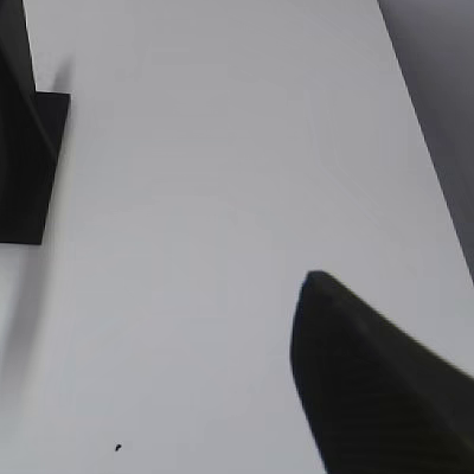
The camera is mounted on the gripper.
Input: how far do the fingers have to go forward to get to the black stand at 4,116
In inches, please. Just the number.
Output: 11.4
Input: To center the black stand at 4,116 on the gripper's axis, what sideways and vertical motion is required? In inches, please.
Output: left 3.7 / down 1.5
